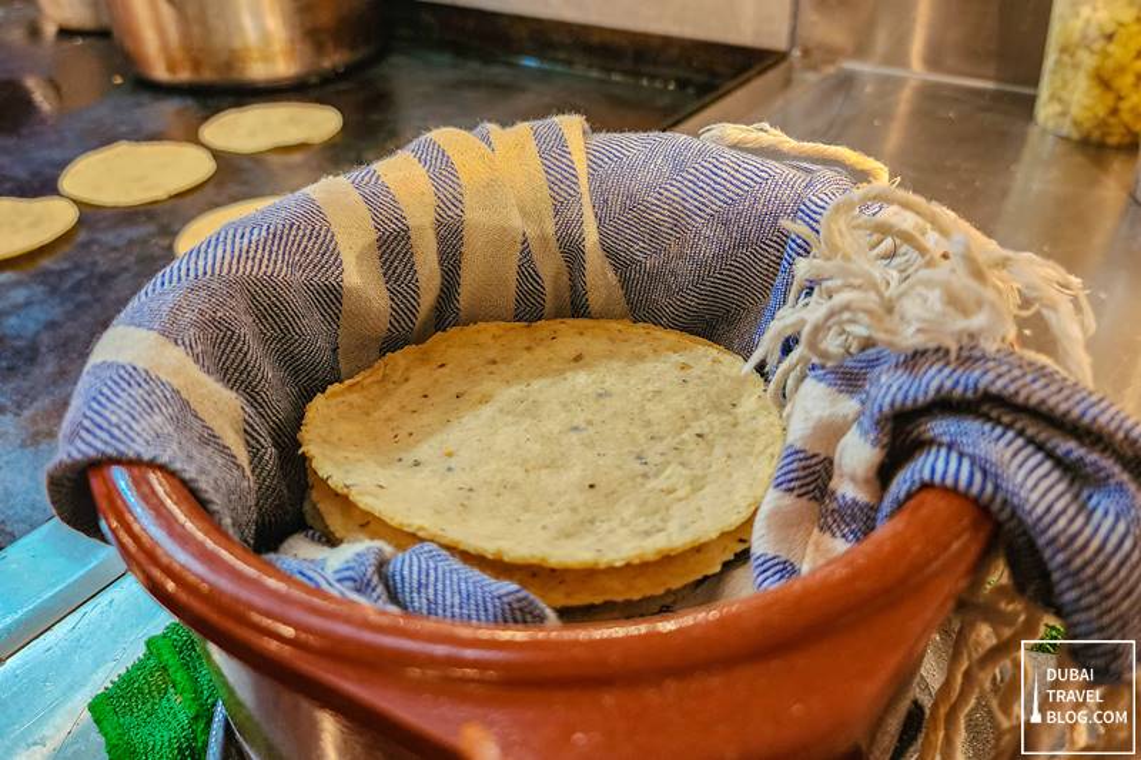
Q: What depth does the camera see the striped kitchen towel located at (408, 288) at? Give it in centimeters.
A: That's 52.6 cm.
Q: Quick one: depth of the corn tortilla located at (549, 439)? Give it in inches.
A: Close to 19.4 in.
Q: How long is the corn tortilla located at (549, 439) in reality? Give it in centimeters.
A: 15.8 cm.
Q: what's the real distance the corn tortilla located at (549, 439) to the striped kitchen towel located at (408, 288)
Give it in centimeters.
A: Around 7.9 cm.
